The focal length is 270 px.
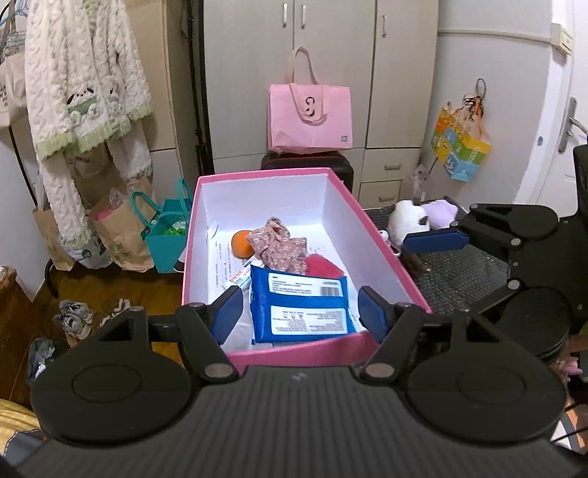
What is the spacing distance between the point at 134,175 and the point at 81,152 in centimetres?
41.7

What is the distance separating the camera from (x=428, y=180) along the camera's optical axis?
1.311 m

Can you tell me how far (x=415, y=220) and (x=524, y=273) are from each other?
304 mm

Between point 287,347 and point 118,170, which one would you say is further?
point 118,170

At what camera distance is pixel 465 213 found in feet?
1.775

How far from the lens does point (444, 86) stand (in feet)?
3.422

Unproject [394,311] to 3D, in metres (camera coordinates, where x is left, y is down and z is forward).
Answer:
(-0.041, 0.035, 0.106)

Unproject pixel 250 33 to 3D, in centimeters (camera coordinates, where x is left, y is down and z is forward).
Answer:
(17.7, -72.9, 83.0)

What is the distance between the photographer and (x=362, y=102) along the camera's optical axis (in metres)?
1.097

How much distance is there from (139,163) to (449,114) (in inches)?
52.82

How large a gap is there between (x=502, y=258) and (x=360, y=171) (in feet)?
3.983

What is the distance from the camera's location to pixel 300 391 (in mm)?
50

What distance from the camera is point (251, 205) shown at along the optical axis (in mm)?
432

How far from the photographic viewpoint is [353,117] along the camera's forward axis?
113.5 centimetres

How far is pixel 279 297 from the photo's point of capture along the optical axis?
0.921ft

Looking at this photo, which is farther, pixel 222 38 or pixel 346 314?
pixel 222 38

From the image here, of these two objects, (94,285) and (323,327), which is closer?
(323,327)

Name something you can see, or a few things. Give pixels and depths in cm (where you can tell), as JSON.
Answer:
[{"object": "pink box", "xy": [382, 253], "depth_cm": 28.2}, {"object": "dark mesh table", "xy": [459, 272]}]
